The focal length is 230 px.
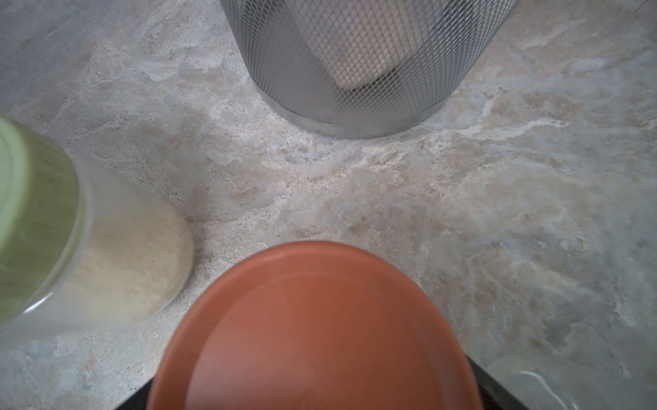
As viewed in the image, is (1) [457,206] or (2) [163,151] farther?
(2) [163,151]

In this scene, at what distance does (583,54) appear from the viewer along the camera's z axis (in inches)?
8.64

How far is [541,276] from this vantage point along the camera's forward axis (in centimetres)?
16.8

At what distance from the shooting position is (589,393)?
14.7 centimetres

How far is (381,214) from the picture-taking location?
18.5 centimetres

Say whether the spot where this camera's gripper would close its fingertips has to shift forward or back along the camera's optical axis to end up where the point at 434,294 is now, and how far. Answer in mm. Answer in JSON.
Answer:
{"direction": "forward", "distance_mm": 72}

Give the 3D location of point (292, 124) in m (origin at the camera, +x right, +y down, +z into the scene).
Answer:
(-0.024, -0.080, 0.211)

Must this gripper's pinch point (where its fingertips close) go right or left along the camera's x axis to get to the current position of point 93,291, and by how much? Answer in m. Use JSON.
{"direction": "left", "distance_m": 0.103}

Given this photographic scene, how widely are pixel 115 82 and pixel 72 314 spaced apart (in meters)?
0.23

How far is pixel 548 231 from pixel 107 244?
28.1cm

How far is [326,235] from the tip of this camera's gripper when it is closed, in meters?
0.10

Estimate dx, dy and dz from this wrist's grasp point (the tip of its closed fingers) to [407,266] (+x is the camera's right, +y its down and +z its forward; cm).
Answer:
(6.6, -1.6, 7.8)

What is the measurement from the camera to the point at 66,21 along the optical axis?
0.859ft

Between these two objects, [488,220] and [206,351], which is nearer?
[206,351]

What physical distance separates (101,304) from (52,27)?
1.124 ft

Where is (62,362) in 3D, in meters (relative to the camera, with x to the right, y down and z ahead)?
(-0.183, 0.096, 0.163)

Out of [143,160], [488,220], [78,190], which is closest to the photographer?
[78,190]

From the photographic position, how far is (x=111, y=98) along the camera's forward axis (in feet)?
0.75

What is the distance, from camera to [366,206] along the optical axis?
0.615 ft

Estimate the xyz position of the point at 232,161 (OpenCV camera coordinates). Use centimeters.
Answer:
(-7.6, -4.6, 20.3)

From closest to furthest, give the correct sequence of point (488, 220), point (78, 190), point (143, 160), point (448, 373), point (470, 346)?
point (448, 373) → point (78, 190) → point (470, 346) → point (488, 220) → point (143, 160)

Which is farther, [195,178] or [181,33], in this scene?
[181,33]

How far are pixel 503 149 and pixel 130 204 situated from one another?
27.3cm

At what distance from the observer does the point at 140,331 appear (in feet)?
0.55

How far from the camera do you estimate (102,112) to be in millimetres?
224

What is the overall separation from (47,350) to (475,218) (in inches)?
13.12

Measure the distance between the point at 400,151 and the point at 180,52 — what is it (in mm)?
247
